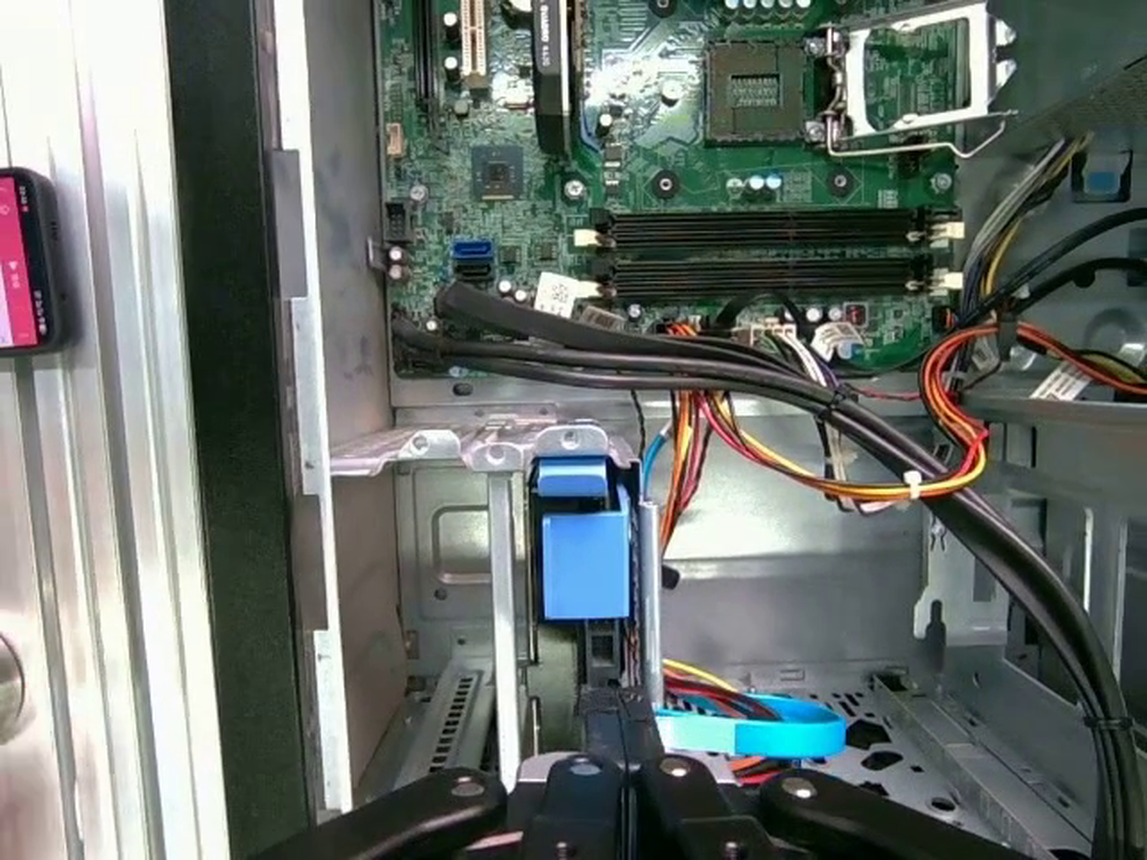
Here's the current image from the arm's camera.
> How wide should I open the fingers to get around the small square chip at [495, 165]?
0.8in
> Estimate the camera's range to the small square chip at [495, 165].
11.8in
